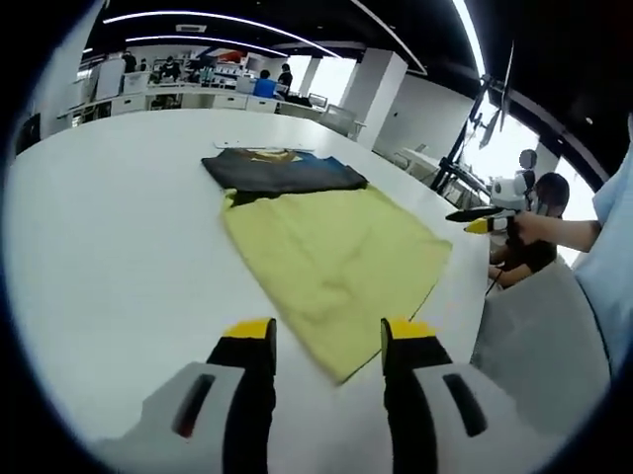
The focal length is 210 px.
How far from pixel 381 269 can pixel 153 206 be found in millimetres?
300

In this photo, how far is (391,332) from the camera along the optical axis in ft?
0.293

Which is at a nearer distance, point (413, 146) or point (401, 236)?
point (401, 236)

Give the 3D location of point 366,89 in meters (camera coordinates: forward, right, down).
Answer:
(3.473, 0.828, -2.927)

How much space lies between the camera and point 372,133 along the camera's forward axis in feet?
13.367

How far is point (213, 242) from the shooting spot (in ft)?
0.635

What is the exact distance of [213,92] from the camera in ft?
5.345

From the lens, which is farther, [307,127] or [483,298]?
[307,127]

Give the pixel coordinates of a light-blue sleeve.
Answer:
[613, 246]

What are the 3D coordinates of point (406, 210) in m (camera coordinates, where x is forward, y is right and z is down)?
(0.439, 0.178, -0.049)

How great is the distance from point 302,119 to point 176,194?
40.96 inches

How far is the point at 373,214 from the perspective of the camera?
1.196 ft

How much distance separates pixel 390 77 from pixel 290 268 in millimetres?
4633

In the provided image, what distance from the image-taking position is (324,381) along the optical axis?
0.125m

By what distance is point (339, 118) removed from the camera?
2614mm

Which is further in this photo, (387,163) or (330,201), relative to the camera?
(387,163)

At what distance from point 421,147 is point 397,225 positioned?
3.197 meters

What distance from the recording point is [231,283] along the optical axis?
6.55 inches
